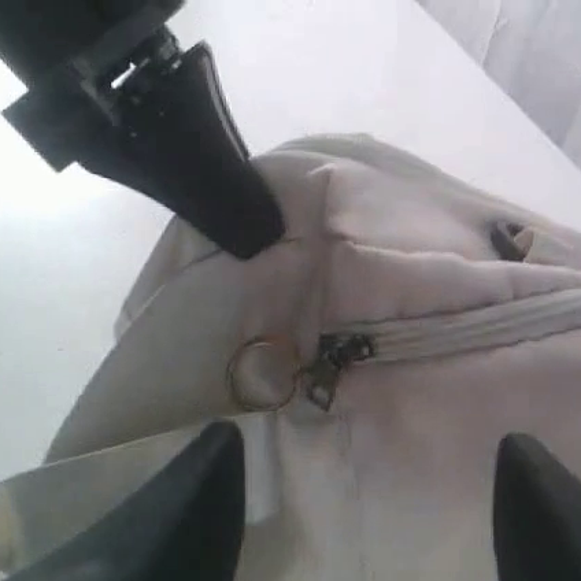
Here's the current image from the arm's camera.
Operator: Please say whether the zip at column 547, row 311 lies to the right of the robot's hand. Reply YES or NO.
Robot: YES.
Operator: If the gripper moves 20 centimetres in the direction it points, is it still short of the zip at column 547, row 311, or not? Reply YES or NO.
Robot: NO.
